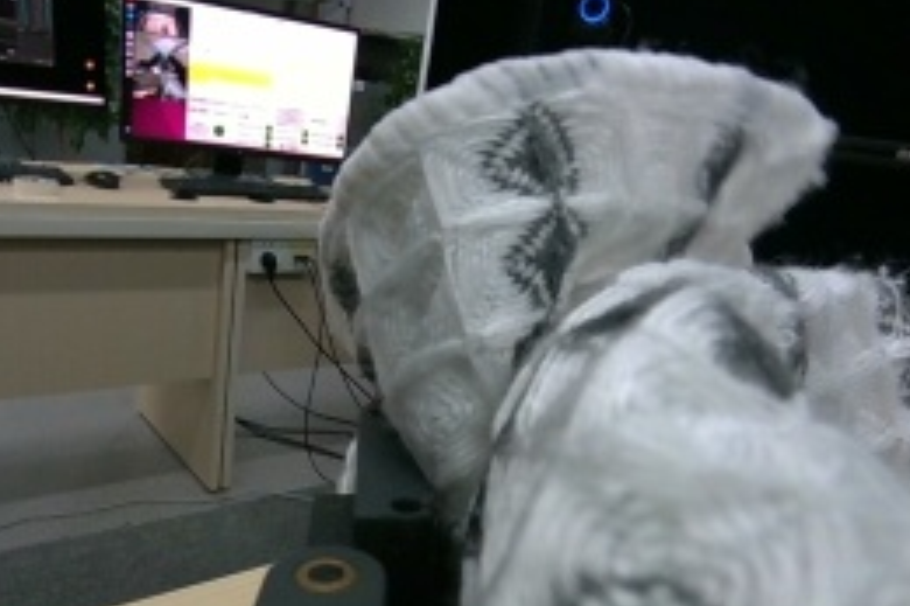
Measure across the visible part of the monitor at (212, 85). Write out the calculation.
True size ≈ 57.5 cm
Endpoints: (125, 68), (348, 113)
Apparent size = sqrt((348 - 125)^2 + (113 - 68)^2) = 227 px
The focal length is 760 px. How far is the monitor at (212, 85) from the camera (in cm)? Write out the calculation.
Depth = focal length * true size / apparent size = 760 * 57.5 / 227 = 192.5 cm
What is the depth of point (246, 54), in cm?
188.4
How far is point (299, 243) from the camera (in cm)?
178.3
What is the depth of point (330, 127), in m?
2.06
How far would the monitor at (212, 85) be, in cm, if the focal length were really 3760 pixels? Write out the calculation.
Depth = focal length * true size / apparent size = 3760 * 57.5 / 227 = 952.4 cm
